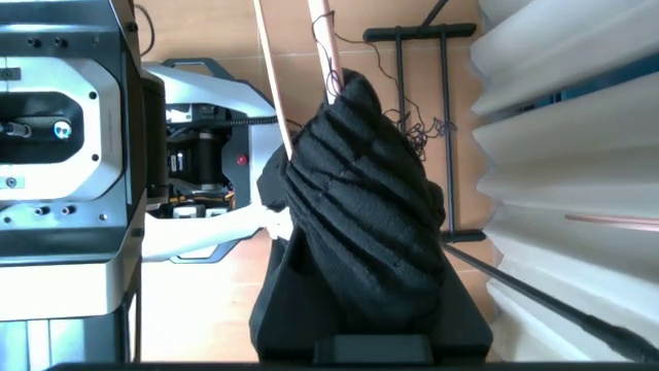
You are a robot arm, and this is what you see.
Query: how far away is point (538, 322) from the camera in this shot
Options: 97.7 centimetres | 139.0 centimetres
Result: 97.7 centimetres
Query: how far away is point (65, 275) from the camera in this shot
Options: 16.2 centimetres | 4.7 centimetres | 30.1 centimetres | 8.7 centimetres
Result: 30.1 centimetres
Query: how far away is point (32, 234) from the camera in this shot
Options: 49.8 centimetres | 32.6 centimetres | 76.1 centimetres | 116.4 centimetres
Result: 32.6 centimetres
Query: how far away is point (618, 243) from the camera in this shot
Options: 15.9 centimetres | 68.3 centimetres | 32.9 centimetres
Result: 68.3 centimetres
